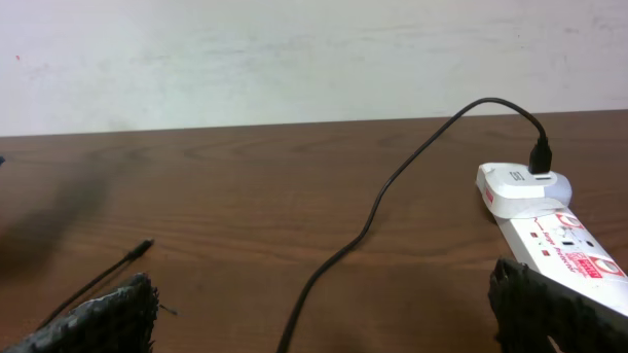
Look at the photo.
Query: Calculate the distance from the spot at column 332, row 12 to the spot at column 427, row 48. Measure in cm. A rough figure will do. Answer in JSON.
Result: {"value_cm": 16}
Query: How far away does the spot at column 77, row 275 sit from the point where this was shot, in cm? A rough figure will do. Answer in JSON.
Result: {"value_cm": 34}
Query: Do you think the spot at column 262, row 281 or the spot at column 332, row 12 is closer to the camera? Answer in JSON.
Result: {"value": "spot at column 262, row 281"}
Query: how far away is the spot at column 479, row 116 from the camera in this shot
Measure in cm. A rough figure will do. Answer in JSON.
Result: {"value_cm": 57}
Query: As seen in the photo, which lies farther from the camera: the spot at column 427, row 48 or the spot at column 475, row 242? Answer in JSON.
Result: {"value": "spot at column 427, row 48"}
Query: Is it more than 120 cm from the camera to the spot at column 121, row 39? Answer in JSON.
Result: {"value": false}
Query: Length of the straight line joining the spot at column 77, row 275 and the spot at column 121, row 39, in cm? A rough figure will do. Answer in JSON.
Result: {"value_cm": 43}
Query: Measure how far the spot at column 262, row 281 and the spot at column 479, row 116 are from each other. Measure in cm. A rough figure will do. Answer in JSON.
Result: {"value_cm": 46}
